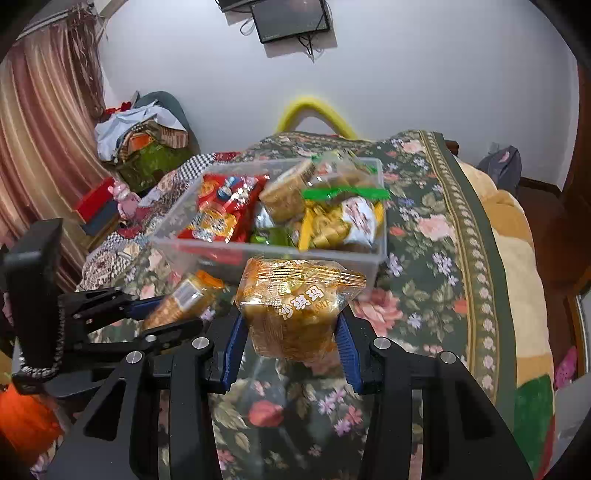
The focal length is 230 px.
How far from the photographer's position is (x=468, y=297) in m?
0.17

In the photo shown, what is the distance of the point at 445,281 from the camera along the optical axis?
0.20 metres

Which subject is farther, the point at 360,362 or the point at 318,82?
the point at 318,82

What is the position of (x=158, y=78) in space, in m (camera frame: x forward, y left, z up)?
(1.172, 0.988, 1.268)

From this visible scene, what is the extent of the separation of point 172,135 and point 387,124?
1.41 m

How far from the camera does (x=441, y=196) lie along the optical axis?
28.7 cm

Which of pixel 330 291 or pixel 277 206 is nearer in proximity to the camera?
pixel 330 291

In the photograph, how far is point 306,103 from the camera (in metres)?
1.18

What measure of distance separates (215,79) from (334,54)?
782 mm

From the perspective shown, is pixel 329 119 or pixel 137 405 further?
pixel 329 119

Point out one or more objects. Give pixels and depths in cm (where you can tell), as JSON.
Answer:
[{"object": "floral cloth", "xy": [425, 236], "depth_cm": 24.3}, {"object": "clear plastic box", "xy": [273, 255]}, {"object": "tan blanket", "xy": [513, 236]}, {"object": "orange sachima pack", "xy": [296, 307], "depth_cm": 9.0}, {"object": "yellow curved handle", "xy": [307, 103], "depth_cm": 117.6}]

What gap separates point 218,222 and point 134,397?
0.22 m

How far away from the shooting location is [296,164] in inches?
11.33

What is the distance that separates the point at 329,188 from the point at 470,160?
1572 mm

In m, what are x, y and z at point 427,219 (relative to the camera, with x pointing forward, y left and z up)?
(0.264, -0.186, 0.034)

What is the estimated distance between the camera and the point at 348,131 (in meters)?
1.26

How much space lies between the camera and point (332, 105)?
116.3 centimetres

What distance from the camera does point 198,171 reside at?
915 mm
